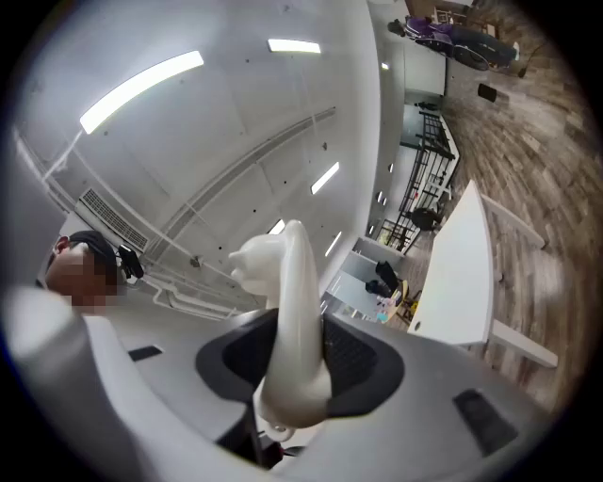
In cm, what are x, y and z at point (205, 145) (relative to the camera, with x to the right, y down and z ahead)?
(-132.8, -132.1, 156.8)

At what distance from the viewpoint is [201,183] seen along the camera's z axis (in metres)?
1.729

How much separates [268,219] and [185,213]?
76.61 inches

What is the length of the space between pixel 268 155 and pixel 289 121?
838 millimetres

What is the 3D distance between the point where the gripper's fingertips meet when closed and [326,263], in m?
6.405

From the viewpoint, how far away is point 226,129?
5.473 ft

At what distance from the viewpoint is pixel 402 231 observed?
224.47 inches

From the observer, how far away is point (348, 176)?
4615 millimetres

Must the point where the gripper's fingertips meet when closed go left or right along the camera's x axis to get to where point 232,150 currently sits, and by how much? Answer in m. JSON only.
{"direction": "left", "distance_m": 1.053}

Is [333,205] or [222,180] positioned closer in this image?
[222,180]

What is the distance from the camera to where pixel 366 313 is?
479.7 centimetres

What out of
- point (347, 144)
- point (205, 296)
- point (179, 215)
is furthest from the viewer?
point (347, 144)

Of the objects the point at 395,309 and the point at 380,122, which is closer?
the point at 395,309

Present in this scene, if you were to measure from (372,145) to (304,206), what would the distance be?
2.733 metres

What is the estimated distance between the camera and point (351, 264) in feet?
19.647

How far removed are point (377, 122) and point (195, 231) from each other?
4782 mm

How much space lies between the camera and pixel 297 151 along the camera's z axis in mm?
3112

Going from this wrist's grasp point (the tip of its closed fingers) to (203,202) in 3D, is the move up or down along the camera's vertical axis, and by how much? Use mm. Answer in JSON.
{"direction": "up", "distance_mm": 599}

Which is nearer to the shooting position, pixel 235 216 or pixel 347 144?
pixel 235 216

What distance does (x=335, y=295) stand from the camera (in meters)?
5.511

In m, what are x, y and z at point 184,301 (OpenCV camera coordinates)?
(-1.557, 0.851, 1.500)

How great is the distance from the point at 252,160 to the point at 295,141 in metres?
1.354

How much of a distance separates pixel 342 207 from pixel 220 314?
5687 mm

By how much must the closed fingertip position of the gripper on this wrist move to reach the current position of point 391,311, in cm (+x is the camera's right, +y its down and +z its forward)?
(104.7, 77.2, 123.4)

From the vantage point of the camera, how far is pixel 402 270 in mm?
4662

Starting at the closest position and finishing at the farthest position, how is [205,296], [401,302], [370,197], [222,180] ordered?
[401,302] < [222,180] < [205,296] < [370,197]

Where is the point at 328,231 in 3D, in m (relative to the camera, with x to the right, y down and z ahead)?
(1.379, -0.368, 6.753)
